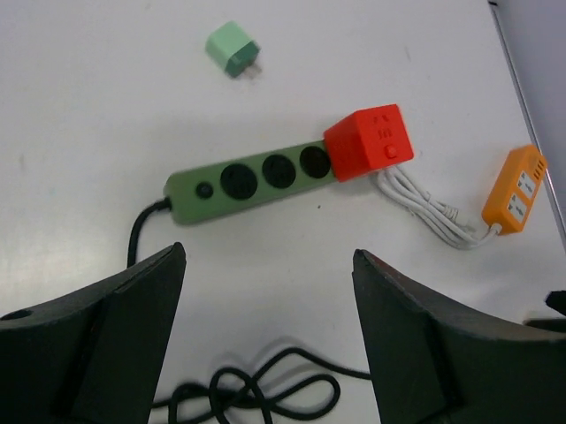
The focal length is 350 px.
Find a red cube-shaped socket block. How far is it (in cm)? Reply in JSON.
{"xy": [368, 141], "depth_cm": 32.6}
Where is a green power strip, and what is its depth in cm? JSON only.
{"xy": [209, 192], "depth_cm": 32.0}
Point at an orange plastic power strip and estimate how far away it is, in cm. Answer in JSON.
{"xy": [509, 202], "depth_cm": 48.9}
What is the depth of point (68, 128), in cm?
31.1
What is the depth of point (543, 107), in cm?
64.4
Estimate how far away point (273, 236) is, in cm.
36.9
